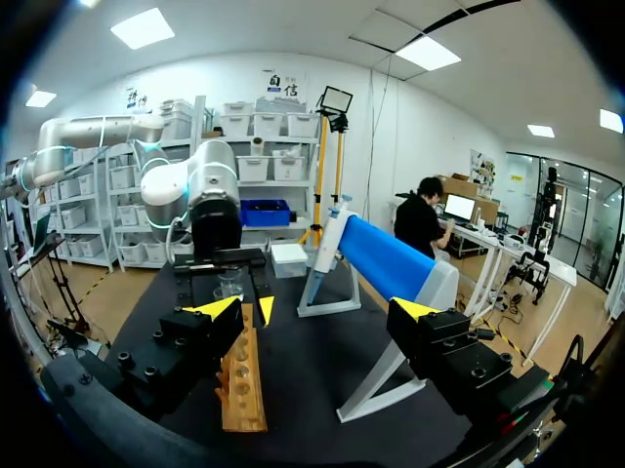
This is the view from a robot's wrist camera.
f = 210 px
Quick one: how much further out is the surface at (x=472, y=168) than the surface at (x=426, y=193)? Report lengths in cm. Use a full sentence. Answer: The distance from the camera to the surface at (x=472, y=168) exceeds that to the surface at (x=426, y=193) by 163.5 cm.
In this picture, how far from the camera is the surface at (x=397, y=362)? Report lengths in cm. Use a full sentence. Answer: From where the picture was taken, the surface at (x=397, y=362) is about 17.5 cm away.
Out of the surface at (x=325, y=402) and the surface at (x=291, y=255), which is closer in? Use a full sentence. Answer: Of the surface at (x=325, y=402) and the surface at (x=291, y=255), the camera is closer to the surface at (x=325, y=402).
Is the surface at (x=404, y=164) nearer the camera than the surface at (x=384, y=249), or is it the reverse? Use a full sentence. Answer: From the camera's viewpoint, the closer of the surface at (x=404, y=164) and the surface at (x=384, y=249) is the surface at (x=384, y=249).
